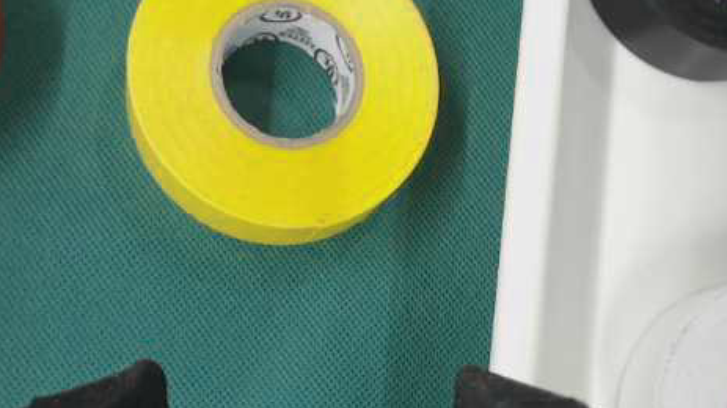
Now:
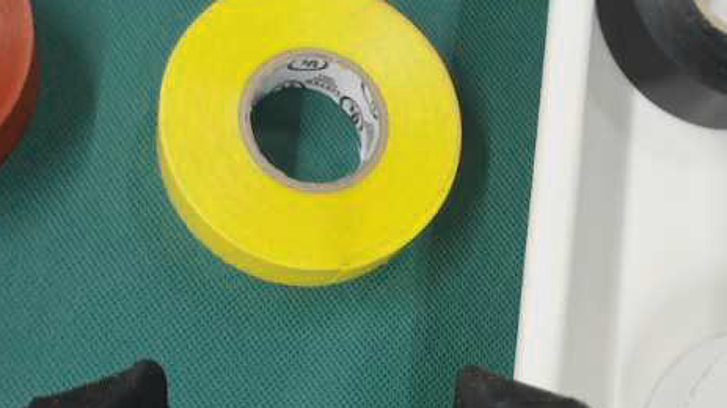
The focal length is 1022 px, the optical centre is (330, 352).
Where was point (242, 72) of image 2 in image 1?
[213, 24]
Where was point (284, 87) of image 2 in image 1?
[257, 39]
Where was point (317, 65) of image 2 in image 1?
[291, 16]
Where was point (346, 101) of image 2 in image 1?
[320, 53]
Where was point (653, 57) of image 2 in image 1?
[635, 6]
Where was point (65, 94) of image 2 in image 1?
[30, 48]
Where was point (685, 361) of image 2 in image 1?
[666, 318]
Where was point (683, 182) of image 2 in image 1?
[665, 136]
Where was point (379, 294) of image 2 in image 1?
[356, 252]
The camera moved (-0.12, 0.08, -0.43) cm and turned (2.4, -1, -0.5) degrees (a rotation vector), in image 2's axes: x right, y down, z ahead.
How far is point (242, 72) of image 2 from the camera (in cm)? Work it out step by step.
Same point in image 1: (213, 24)
Lens distortion: small
With the camera's turn undone = (213, 24) rotated by (-2.4, 1, 0.5) degrees = (235, 70)
Parallax in x = 235 − 242 = -7 px, too small to triangulate
Estimated depth ≈ 24.6 cm
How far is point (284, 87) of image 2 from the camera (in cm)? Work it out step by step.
Same point in image 1: (257, 39)
Lens distortion: small
With the camera's turn undone = (257, 39) rotated by (-2.4, 1, 0.5) degrees = (278, 85)
Parallax in x = 278 − 284 = -6 px, too small to triangulate
Estimated depth ≈ 26.4 cm
